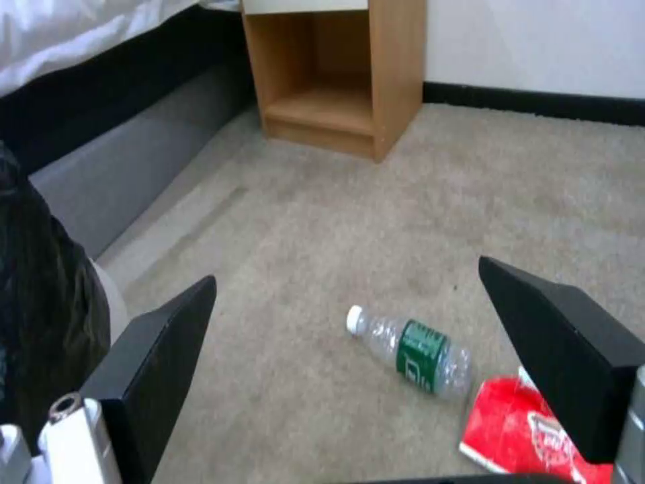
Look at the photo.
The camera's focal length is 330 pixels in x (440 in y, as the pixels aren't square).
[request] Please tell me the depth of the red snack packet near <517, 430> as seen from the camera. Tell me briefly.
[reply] 364 millimetres or so.
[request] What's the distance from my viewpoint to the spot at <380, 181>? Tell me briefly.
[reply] The camera is 789 millimetres from the spot at <380, 181>.
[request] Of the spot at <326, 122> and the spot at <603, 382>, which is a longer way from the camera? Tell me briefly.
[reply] The spot at <326, 122>, I'd say.
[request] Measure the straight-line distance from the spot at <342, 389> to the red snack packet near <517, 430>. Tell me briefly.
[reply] roughly 215 millimetres
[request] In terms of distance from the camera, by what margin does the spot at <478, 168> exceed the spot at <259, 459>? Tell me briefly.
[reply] Looks like 339 millimetres.
